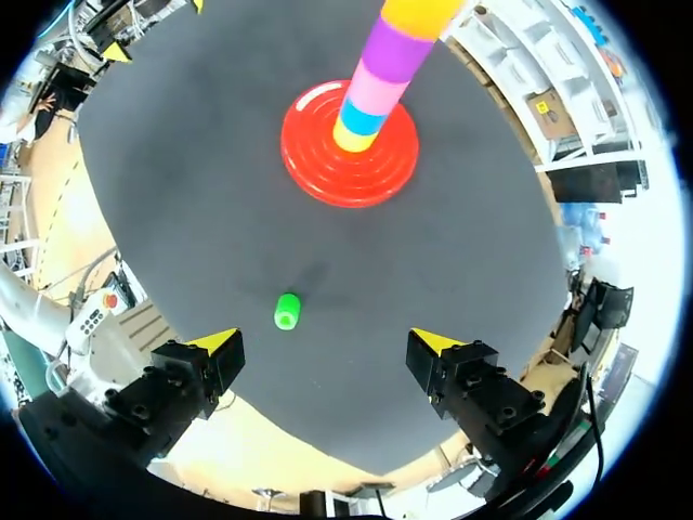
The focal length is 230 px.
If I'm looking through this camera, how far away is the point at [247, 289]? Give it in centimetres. 27.4 centimetres
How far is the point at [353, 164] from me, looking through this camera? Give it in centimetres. 24.4 centimetres
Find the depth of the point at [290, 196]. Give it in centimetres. 26.5 centimetres
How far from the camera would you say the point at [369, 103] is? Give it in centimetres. 14.3 centimetres
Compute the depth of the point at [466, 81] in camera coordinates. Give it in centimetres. 25.7 centimetres
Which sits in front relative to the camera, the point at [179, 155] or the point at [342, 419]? The point at [179, 155]
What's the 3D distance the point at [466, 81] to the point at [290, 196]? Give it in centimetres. 35.5 centimetres
